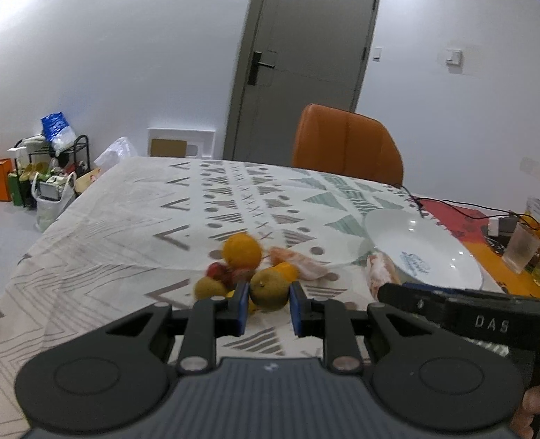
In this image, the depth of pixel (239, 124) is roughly 164 cm.
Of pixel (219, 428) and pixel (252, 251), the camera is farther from pixel (252, 251).
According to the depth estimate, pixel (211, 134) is 162 cm from the camera.
